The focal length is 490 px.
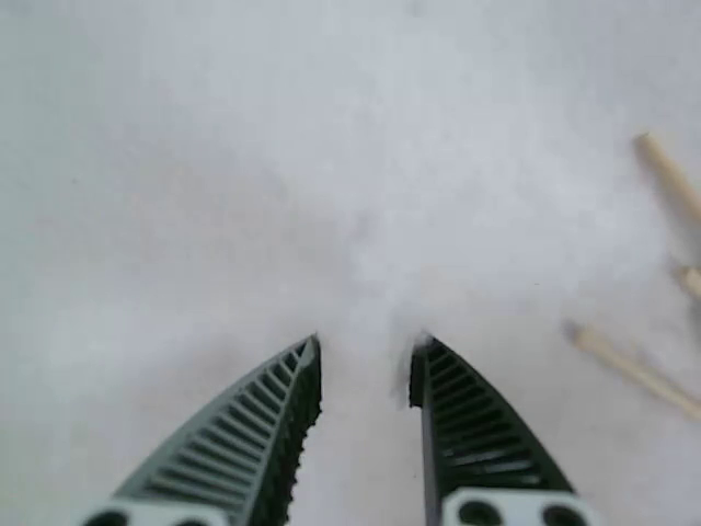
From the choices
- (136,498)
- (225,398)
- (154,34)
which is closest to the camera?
(136,498)

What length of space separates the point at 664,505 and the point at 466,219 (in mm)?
116

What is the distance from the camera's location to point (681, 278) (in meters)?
0.155

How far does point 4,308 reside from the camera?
15.0 centimetres

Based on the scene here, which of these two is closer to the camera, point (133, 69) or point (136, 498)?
point (136, 498)

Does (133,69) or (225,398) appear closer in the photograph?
(225,398)

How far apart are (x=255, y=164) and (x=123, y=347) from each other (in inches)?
2.73

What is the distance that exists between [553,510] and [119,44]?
0.506 feet

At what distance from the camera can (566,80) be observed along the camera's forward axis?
0.483 ft

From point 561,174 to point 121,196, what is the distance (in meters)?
0.132

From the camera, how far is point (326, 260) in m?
0.151

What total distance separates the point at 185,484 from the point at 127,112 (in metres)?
0.108

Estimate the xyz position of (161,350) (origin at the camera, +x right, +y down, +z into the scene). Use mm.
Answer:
(-58, 27, 153)

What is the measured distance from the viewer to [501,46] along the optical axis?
145 mm

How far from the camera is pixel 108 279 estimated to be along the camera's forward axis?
150 millimetres

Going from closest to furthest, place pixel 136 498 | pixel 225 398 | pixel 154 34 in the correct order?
pixel 136 498
pixel 225 398
pixel 154 34

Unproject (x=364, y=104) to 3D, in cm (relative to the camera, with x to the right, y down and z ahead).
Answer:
(0.4, -4.7, 14.6)

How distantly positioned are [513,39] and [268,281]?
0.102m

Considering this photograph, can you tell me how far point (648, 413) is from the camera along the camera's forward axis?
0.160m

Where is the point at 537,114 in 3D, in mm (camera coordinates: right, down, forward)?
(56, -45, 148)

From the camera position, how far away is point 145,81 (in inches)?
5.63

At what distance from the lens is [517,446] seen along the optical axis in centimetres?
8.9
